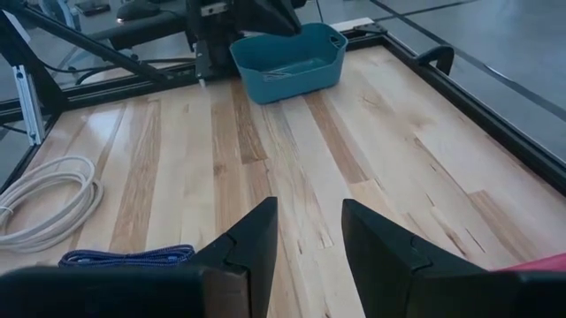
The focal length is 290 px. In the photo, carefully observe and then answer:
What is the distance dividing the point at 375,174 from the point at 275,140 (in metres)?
0.16

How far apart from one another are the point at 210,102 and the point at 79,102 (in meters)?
0.29

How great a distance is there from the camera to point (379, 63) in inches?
23.49

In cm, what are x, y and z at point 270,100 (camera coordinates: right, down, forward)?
(-2.5, -11.3, 52.4)

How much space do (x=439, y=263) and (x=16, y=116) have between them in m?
0.80

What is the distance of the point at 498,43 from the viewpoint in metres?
2.52

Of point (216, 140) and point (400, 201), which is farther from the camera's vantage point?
point (216, 140)

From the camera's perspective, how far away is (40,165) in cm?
48.0

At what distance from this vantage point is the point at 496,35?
2.62 metres

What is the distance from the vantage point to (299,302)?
276 mm

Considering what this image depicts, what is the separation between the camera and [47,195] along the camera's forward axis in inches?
16.61

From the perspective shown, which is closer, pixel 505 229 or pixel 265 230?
pixel 265 230

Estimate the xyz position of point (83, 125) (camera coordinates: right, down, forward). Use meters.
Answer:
(-0.391, -0.071, 0.555)

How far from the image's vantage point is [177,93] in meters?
0.60

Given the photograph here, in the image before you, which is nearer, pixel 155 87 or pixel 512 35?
pixel 155 87

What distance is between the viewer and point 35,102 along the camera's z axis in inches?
21.11

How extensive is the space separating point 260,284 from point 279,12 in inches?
13.70

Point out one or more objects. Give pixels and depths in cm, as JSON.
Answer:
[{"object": "teal bin", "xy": [287, 56], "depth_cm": 60.9}]
